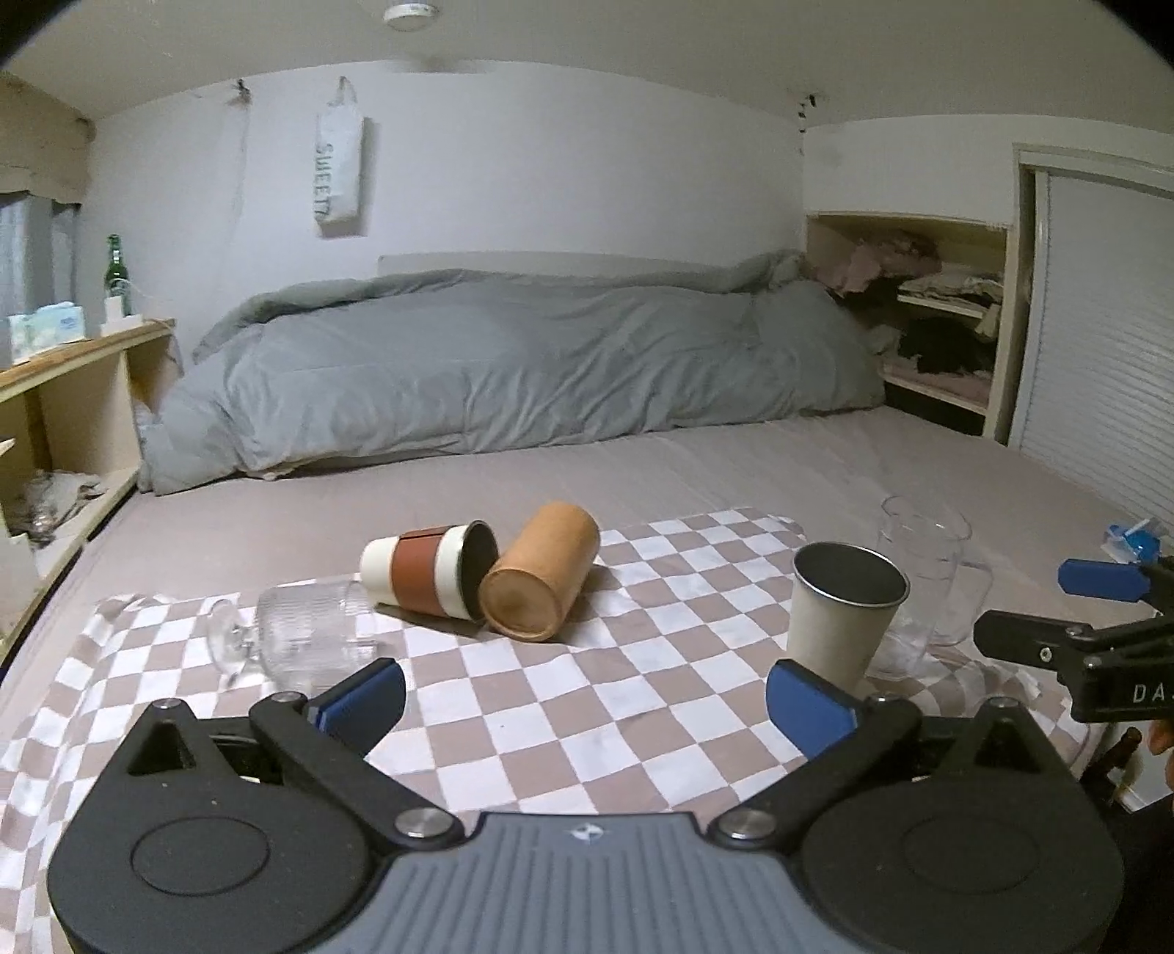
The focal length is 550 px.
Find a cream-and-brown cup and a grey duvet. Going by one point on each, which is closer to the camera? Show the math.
Cream-and-brown cup: pixel (430, 571), depth ~ 40.4 cm
Grey duvet: pixel (438, 362), depth ~ 102.2 cm
Comparison: 40.4 < 102.2
Closer to the camera: cream-and-brown cup
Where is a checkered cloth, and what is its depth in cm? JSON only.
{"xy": [642, 710], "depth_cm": 35.4}
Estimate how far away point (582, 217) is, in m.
1.32
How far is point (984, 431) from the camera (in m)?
1.18
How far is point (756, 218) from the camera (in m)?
1.50
